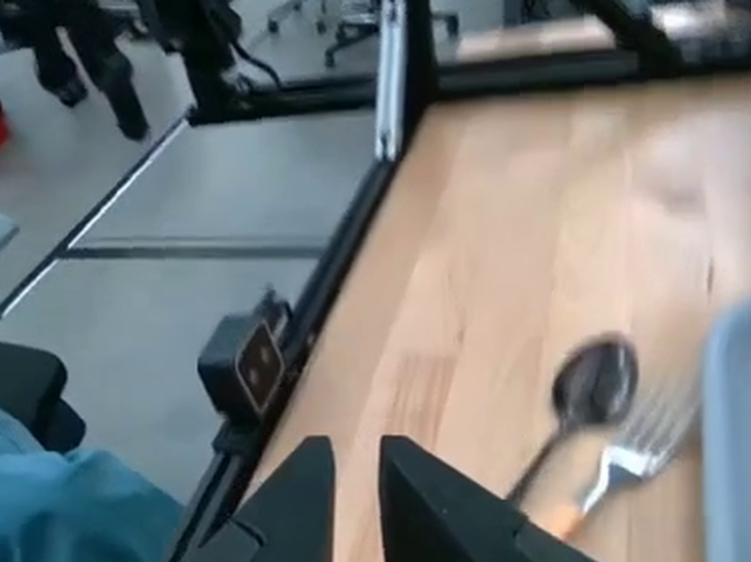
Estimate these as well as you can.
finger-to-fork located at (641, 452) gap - 26.0 cm.
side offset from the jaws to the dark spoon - Right: 14.7 cm.
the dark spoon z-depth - 33.9 cm.
